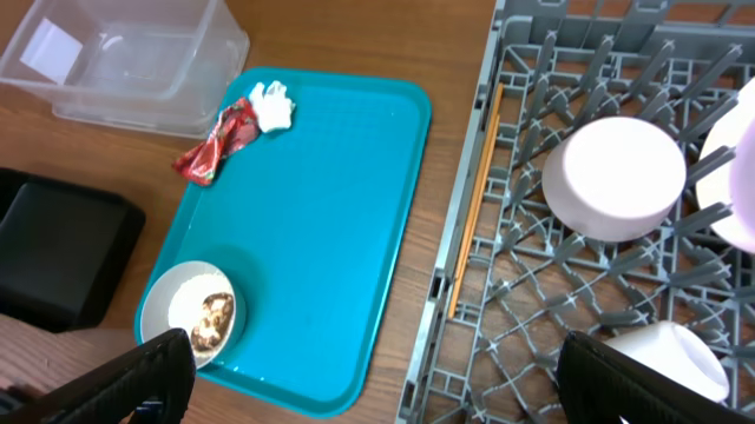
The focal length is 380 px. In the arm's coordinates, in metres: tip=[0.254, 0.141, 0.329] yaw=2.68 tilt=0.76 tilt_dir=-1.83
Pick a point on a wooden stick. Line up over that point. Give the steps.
Wooden stick: at (486, 157)
Where the gripper would land: (427, 340)
Offset right in the picture ≈ 0.068 m
Offset up in the picture ≈ 0.195 m
Picture right, in the arm's axes = (cos(yaw), sin(yaw)) = (cos(2.68), sin(2.68)) = (-0.895, 0.445)
Picture up, in the arm's axes = (-sin(yaw), cos(yaw)) = (-0.445, -0.895)
Move = offset right × picture right + offset up × picture up = 0.068 × (-0.895, 0.445) + 0.195 × (-0.445, -0.895) = (-0.148, -0.144) m
Goal = tip + move = (0.254, 0.141) + (-0.148, -0.144) = (0.106, -0.003) m
Distance to move = √((-0.148)² + (-0.144)²) = 0.206 m
Already lined up (within 0.02 m)? 0.206 ≥ 0.02, so no
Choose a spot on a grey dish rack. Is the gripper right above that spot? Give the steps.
Grey dish rack: at (588, 296)
Where the gripper would land: (427, 340)
Offset right in the picture ≈ 0.153 m
Offset up in the picture ≈ 0.042 m
Picture right, in the arm's axes = (cos(yaw), sin(yaw)) = (cos(2.68), sin(2.68)) = (-0.895, 0.445)
Picture up, in the arm's axes = (-sin(yaw), cos(yaw)) = (-0.445, -0.895)
Move = offset right × picture right + offset up × picture up = 0.153 × (-0.895, 0.445) + 0.042 × (-0.445, -0.895) = (-0.156, 0.030) m
Goal = tip + move = (0.254, 0.141) + (-0.156, 0.030) = (0.098, 0.171) m
Distance to move = √((-0.156)² + 0.030²) = 0.159 m
Lined up (within 0.02 m)? 0.159 ≥ 0.02, so no
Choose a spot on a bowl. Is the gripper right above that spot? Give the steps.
Bowl: at (153, 319)
Where the gripper would land: (427, 340)
Offset right in the picture ≈ -0.323 m
Offset up in the picture ≈ 0.019 m
Picture right, in the arm's axes = (cos(yaw), sin(yaw)) = (cos(2.68), sin(2.68)) = (-0.895, 0.445)
Picture up, in the arm's axes = (-sin(yaw), cos(yaw)) = (-0.445, -0.895)
Move = offset right × picture right + offset up × picture up = -0.323 × (-0.895, 0.445) + 0.019 × (-0.445, -0.895) = (0.281, -0.161) m
Goal = tip + move = (0.254, 0.141) + (0.281, -0.161) = (0.535, -0.020) m
Distance to move = √(0.281² + (-0.161)²) = 0.324 m
Lined up (within 0.02 m)? 0.324 ≥ 0.02, so no
